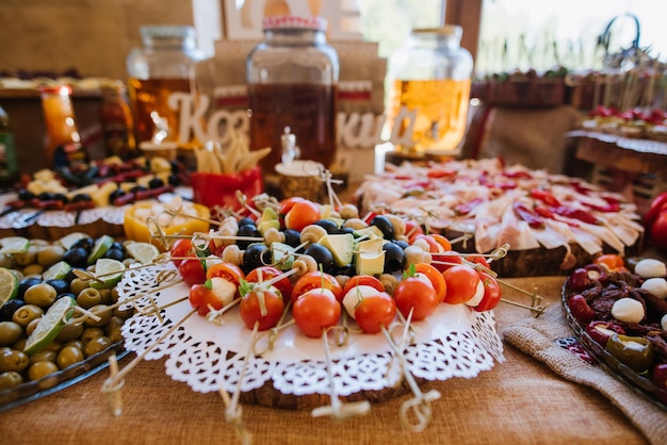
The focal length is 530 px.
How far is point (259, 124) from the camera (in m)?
0.934
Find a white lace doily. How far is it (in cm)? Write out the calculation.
Location: (293, 349)
Edge pixels: (124, 330), (501, 359)
Span in the image = √((501 - 124)² + (359 - 330)²) = 378 px
Real span ≈ 29.7 cm
Depth = focal length × real span / span in the image = 530 × 29.7 / 378 = 41.6 cm
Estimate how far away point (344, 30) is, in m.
1.195
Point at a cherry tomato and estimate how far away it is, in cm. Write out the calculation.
Location: (315, 283)
Edge pixels: (294, 284), (342, 287)
Span in the image = √((342 - 294)² + (287 - 284)²) = 48 px
Real span ≈ 4.1 cm
Depth = focal length × real span / span in the image = 530 × 4.1 / 48 = 45.3 cm
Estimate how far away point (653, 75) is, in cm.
97.4
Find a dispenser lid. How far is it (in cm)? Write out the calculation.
Location: (294, 22)
Edge pixels: (262, 21), (326, 22)
Span in the image = √((326 - 262)² + (22 - 21)²) = 64 px
Real span ≈ 10.4 cm
Depth = focal length × real span / span in the image = 530 × 10.4 / 64 = 86.1 cm
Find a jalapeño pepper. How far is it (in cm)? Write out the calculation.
Location: (631, 351)
Edge pixels: (607, 340), (652, 362)
Span in the image = √((652 - 607)² + (362 - 340)²) = 50 px
Real span ≈ 4.1 cm
Depth = focal length × real span / span in the image = 530 × 4.1 / 50 = 43.5 cm
